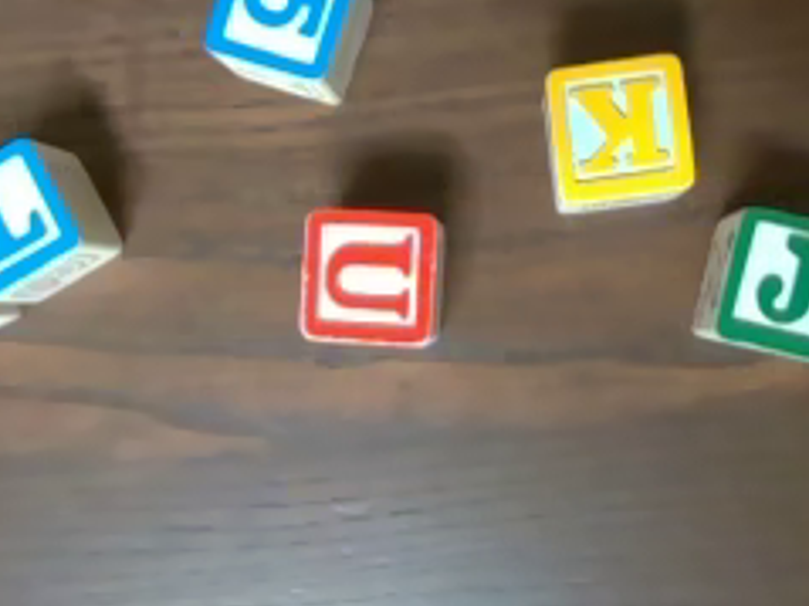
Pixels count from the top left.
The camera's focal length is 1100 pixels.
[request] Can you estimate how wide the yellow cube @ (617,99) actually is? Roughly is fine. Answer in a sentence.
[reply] That'd be about 31 millimeters.
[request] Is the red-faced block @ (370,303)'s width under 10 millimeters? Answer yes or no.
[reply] No
